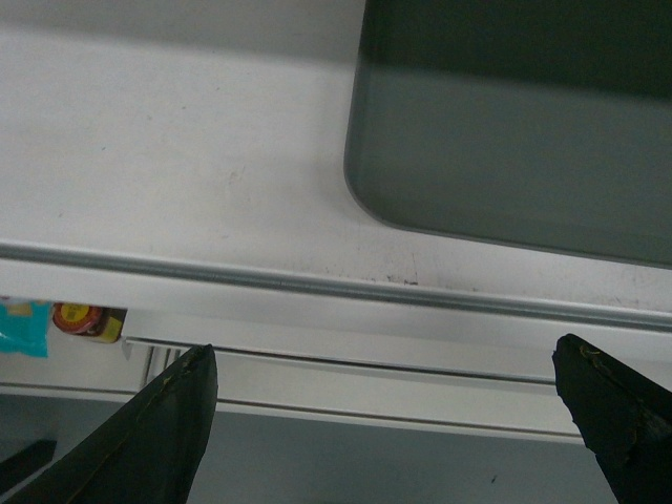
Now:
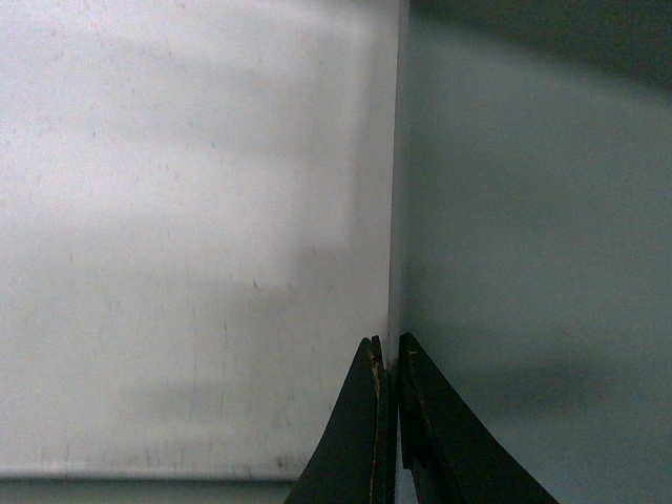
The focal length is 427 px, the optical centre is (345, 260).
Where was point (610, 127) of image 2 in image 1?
[556, 130]
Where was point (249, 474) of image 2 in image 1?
[371, 293]
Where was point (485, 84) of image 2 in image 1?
[477, 116]
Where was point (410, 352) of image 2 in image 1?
on the gripper
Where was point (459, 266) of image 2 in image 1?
[468, 198]
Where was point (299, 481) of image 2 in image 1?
on the gripper
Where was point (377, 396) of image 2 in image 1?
on the gripper
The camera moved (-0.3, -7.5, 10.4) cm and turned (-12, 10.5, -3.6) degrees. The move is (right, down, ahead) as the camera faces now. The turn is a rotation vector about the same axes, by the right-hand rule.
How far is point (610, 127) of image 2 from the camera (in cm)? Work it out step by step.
In image 1: (556, 130)
Lens distortion: small
With the camera's turn undone = (556, 130) rotated by (12, -10.5, 3.6) degrees = (489, 50)
Parallax in x = 489 - 610 = -121 px
Pixels from centre = 489 - 345 = 144 px
Depth = (focal length · move right - pixels from centre · move ahead) / parallax = (427 · (-0.3) - 144 · 10.4) / (-121) = (-128.1 - 1497.6) / (-121) = -1625.7 / (-121) = 13.4 cm
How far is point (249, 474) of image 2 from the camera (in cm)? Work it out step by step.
In image 1: (371, 293)
Lens distortion: small
With the camera's turn undone = (371, 293) rotated by (12, -10.5, 3.6) degrees = (293, 202)
Parallax in y = 202 - 474 = -272 px
Pixels from centre = 202 - 260 = -58 px
Depth = (focal length · move down - pixels from centre · move ahead) / parallax = (427 · (-7.5) - (-58) · 10.4) / (-272) = (-3202.5 - (-603.2)) / (-272) = -2599.3 / (-272) = 9.6 cm
